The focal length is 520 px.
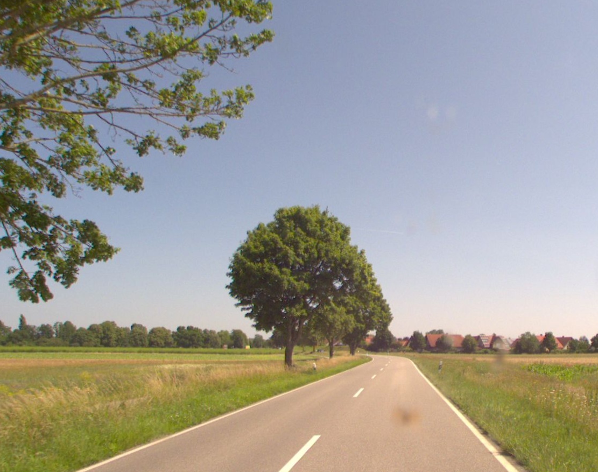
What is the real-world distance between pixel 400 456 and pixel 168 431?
527 centimetres

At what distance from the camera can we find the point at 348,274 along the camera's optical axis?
113ft

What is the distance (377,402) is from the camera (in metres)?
14.7

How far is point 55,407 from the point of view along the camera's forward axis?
10.9 m

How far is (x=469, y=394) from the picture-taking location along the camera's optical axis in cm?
1420

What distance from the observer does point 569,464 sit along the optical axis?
17.6 ft

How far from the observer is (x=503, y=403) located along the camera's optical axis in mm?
11949

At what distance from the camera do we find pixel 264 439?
900cm

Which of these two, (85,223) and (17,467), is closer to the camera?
(17,467)

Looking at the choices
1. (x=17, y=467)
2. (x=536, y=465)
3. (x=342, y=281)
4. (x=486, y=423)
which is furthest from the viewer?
(x=342, y=281)

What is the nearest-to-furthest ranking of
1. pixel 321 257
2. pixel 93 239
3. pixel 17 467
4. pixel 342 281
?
pixel 17 467 < pixel 93 239 < pixel 321 257 < pixel 342 281

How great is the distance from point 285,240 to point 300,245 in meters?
0.96

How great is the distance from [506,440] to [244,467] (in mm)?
3809

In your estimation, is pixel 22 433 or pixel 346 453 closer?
pixel 346 453

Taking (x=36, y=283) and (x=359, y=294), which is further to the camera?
(x=359, y=294)

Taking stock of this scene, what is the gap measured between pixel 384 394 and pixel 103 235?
33.3 ft

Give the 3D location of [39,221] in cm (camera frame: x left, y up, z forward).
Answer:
(468, 14, 1106)

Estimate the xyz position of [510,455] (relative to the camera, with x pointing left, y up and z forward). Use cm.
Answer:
(-300, -303, 665)

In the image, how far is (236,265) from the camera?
35.5 meters

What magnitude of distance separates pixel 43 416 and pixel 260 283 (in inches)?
911

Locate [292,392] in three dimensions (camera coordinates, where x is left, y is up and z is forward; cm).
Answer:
(24, -584, 1958)

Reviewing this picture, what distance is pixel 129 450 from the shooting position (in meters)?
8.61

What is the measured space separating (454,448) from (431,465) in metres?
1.31
